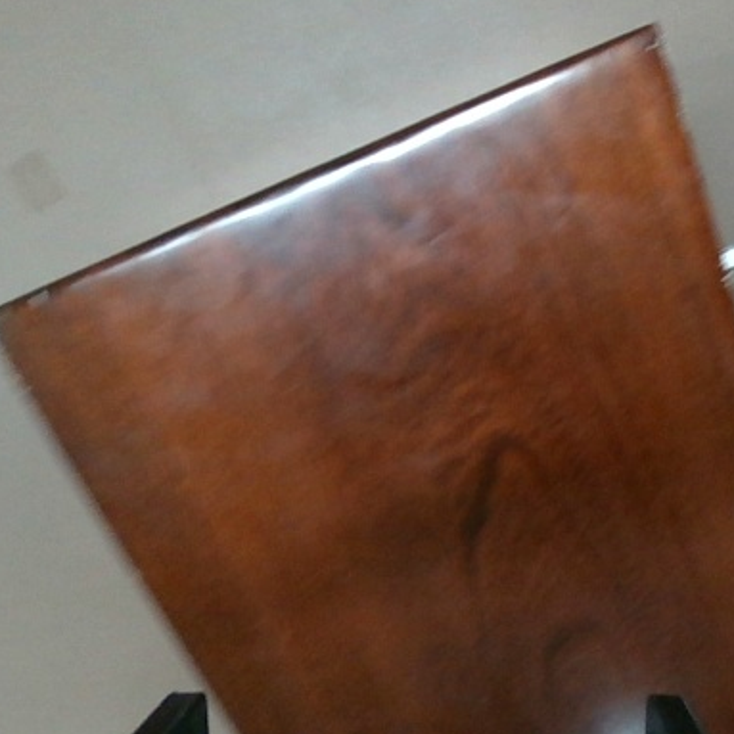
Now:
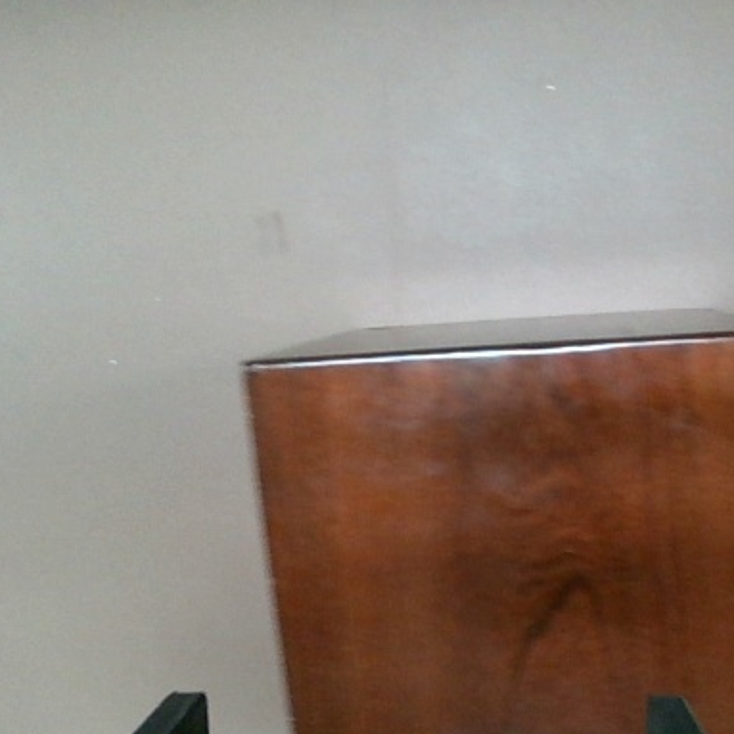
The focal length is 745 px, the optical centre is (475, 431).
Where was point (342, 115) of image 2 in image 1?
[59, 2]
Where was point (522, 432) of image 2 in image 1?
[364, 279]
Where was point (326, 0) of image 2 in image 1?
out of view
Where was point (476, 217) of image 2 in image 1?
[267, 77]
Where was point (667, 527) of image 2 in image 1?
[587, 338]
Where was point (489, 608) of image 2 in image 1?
[409, 514]
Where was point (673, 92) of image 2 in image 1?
out of view
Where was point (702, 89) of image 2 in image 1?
out of view
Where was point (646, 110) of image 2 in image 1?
out of view
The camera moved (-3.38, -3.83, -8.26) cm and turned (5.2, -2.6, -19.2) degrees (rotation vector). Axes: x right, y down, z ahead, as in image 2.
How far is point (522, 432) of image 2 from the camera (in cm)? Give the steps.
Same point in image 1: (364, 279)
Lens distortion: small
With the camera's turn undone = (364, 279) rotated by (-5.2, 2.6, 19.2) degrees = (443, 326)
Shift in y = 326 - 432 = -106 px
Pixels from centre = 326 - 431 = -105 px
Depth = (focal length * move down - pixels from centre * move ahead) / shift = (745 * (-3.83) - (-105) * (-8.26)) / (-106) = (-2853.35 - 867.3) / (-106) = -3720.65 / (-106) = 35.1 cm
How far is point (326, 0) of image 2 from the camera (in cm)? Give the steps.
Same point in image 1: out of view, so can't triangulate
Depth ≈ 51.3 cm
